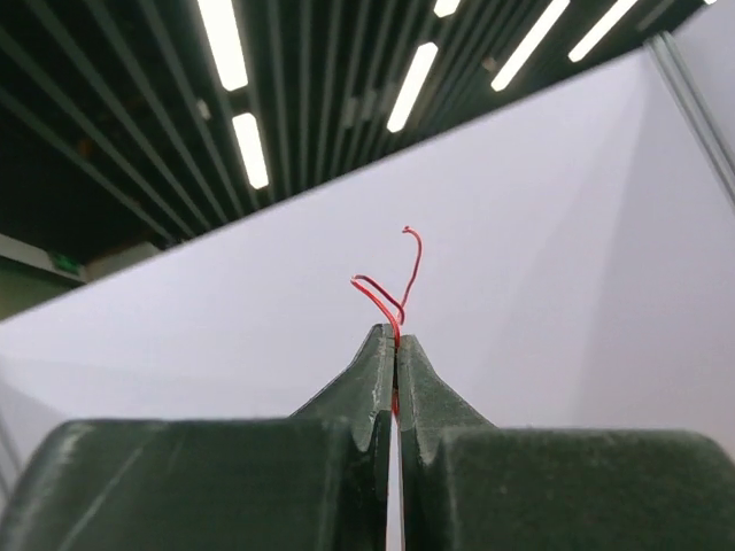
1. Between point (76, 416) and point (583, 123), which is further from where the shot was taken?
Point (583, 123).
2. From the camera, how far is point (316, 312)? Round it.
73 cm.
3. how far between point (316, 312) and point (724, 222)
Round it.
73 cm.
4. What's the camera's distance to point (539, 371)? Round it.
76 cm.
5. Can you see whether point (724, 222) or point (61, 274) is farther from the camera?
Point (61, 274).
